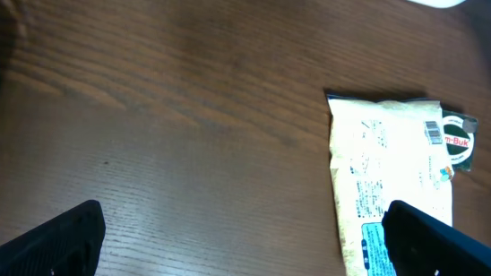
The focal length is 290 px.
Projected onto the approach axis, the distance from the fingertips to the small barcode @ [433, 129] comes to 191 mm.
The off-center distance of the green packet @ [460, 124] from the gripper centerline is 251 mm right.
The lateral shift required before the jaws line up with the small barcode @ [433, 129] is 198 mm right.
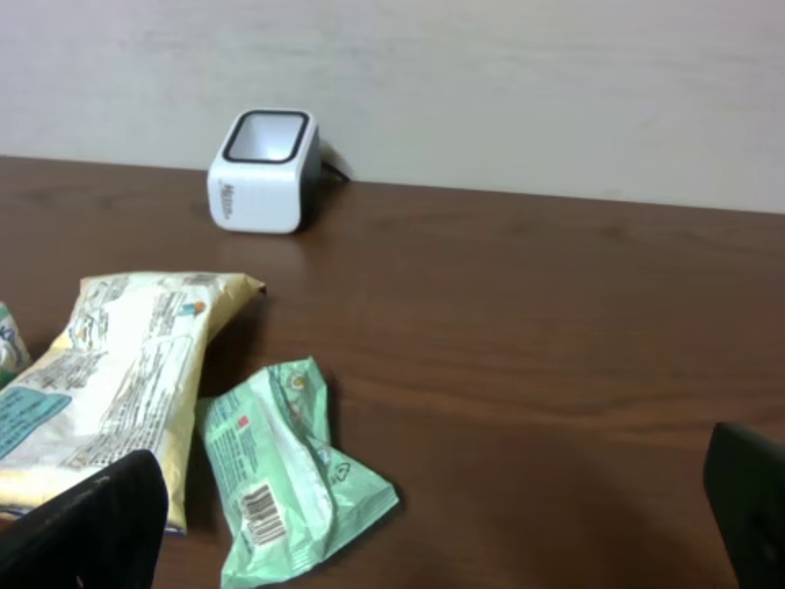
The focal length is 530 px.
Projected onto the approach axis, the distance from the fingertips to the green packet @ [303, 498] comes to 99 mm.
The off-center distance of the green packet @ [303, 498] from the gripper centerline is 51 mm left.
